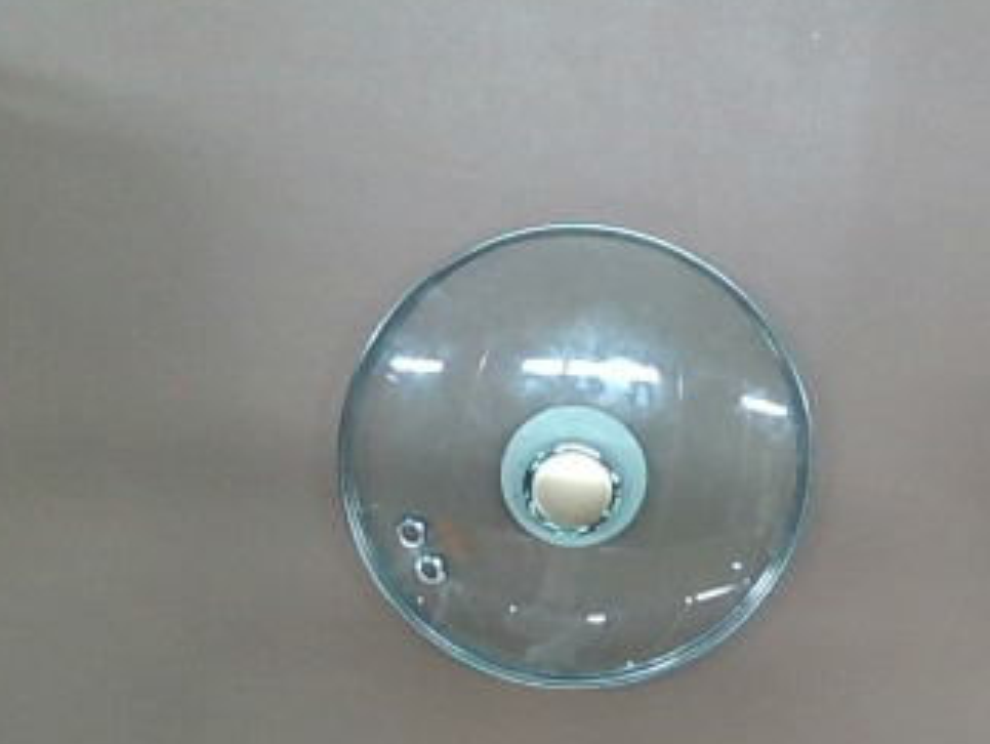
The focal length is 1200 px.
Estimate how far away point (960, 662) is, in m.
0.636
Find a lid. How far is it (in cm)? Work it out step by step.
Pixel: (576, 444)
Opposite edges: (339, 455), (810, 455)
Span in the image = 810 - 339 = 471 px
True span ≈ 23.9 cm
Distance = focal length × true span / span in the image = 1200 × 23.9 / 471 = 60.9 cm
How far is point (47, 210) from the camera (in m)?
0.579
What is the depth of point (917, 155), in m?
0.594
